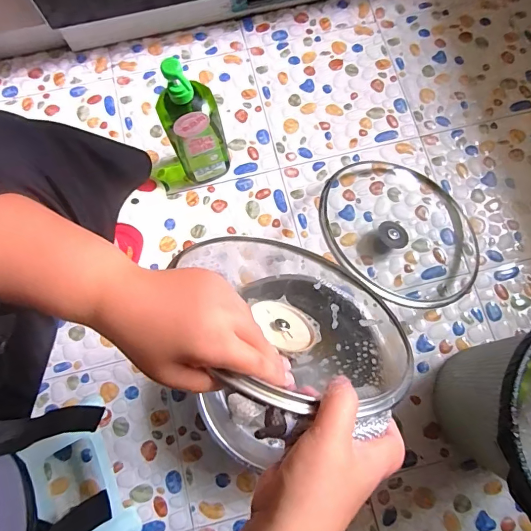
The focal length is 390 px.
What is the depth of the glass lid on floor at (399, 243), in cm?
73.2
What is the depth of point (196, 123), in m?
0.634
